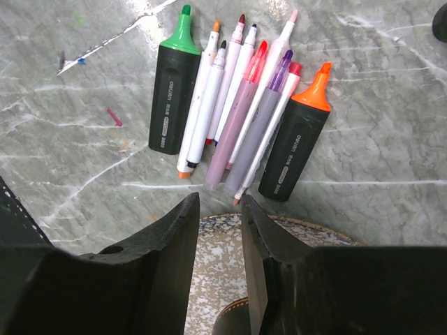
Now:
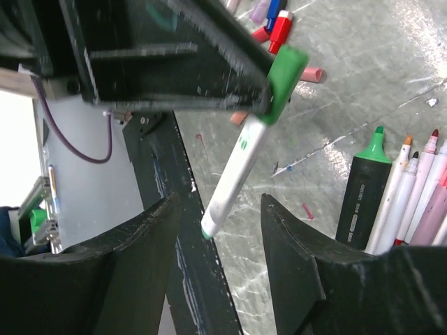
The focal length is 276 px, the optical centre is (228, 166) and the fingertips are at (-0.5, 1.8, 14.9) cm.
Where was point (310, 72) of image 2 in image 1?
out of view
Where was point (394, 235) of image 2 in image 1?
[205, 135]
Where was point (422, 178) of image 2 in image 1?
[230, 72]
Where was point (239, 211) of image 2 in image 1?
[21, 124]
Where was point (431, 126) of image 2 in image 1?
[238, 10]
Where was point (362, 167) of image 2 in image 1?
[169, 60]
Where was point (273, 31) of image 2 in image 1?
out of view
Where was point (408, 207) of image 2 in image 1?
[217, 105]
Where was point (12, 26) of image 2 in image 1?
out of view
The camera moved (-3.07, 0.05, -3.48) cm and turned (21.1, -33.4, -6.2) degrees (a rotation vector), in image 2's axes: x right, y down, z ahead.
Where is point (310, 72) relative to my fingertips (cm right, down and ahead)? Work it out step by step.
Match in image 1: out of view, so can't triangulate
Depth by eye ≈ 24.9 cm
Right of the camera = (x - centre x) × depth / focal length = (310 - 228) × 24.9 / 276 = 7.4 cm
Down from the camera = (y - centre y) × depth / focal length = (72 - 166) × 24.9 / 276 = -8.5 cm
From the fingertips = (right, down, depth) - fingertips = (7.4, -8.5, 24.9) - (-0.5, 1.8, 14.9) = (7.9, -10.3, 10.0) cm
If I closed now, would that point be between the fingertips? no
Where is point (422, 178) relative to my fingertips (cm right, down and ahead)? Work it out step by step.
Match in image 1: (230, 72)
Lens distortion: small
With the camera's turn undone = (230, 72) rotated by (-21.1, 33.4, 6.2) degrees = (415, 183)
Disparity in x = 415 - 422 = -7 px, too small to triangulate
Depth by eye ≈ 18.8 cm
Right of the camera ≈ 13.4 cm
Down from the camera ≈ 0.8 cm
From the fingertips = (right, down, depth) - fingertips = (13.4, 0.8, 18.8) - (-0.5, 1.8, 14.9) = (13.9, -1.0, 3.9) cm
If I closed now, would that point be between the fingertips? no
